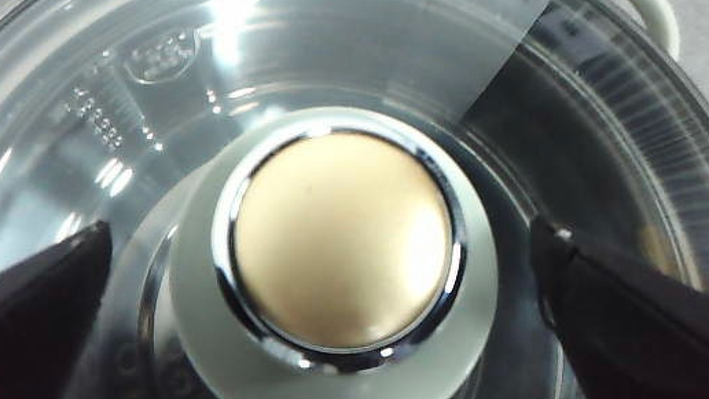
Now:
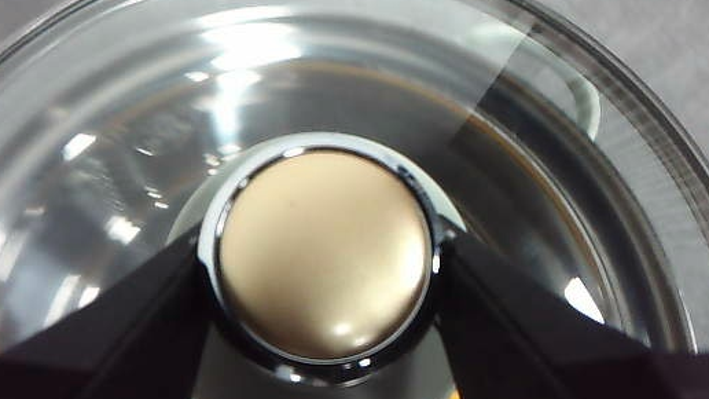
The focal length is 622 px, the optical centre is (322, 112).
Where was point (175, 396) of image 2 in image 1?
on the gripper
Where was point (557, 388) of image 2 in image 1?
on the gripper
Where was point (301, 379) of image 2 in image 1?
moved
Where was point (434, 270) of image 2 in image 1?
moved
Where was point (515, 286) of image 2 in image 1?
on the gripper
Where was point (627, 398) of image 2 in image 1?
on the gripper
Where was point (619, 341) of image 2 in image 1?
on the gripper
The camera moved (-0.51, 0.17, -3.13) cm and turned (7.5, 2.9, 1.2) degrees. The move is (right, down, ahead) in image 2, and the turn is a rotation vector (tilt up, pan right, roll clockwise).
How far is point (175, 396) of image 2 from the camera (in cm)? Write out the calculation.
In image 1: it moves with the camera, so can't triangulate
Depth by eye ≈ 10.1 cm
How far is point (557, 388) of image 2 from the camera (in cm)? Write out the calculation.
In image 1: it moves with the camera, so can't triangulate
Depth by eye ≈ 7.4 cm
